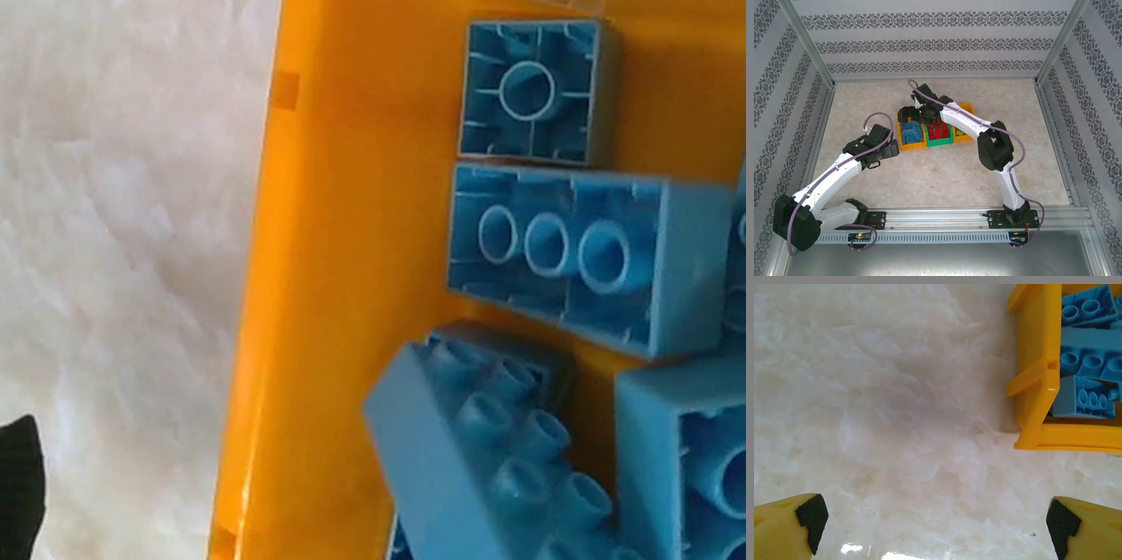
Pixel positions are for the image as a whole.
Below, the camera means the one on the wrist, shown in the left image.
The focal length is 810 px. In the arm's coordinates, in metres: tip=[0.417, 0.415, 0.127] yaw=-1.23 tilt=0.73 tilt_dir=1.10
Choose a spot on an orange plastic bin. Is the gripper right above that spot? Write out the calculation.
Orange plastic bin: pixel (270, 280)
Spot straight below the gripper: (668, 334)
Offset right in the picture ≈ -0.052 m
Offset up in the picture ≈ 0.017 m
Picture right, in the arm's axes = (cos(yaw), sin(yaw)) = (cos(-1.23), sin(-1.23)) = (0.334, -0.942)
Picture up, in the arm's axes = (-sin(yaw), cos(yaw)) = (0.942, 0.334)
Move = offset right · picture right + offset up · picture up = -0.052 · (0.334, -0.942) + 0.017 · (0.942, 0.334) = (-0.001, 0.055) m
Goal = tip + move = (0.417, 0.415) + (-0.001, 0.055) = (0.416, 0.470) m
Distance to move = √((-0.001)² + 0.055²) = 0.055 m
Lined up (within 0.02 m)? 0.055 ≥ 0.02, so no
